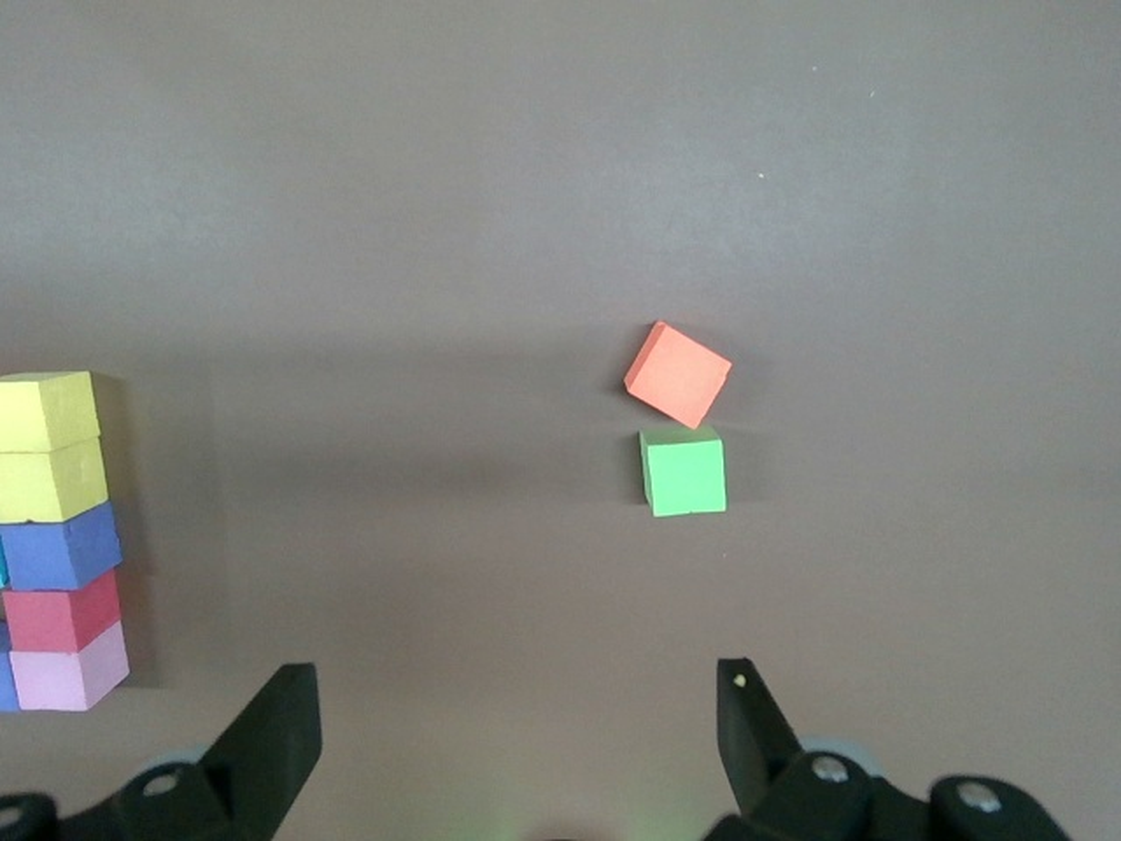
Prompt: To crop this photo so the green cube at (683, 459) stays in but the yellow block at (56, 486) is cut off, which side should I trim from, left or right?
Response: Left.

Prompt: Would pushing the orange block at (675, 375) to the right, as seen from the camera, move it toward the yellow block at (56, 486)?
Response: No.

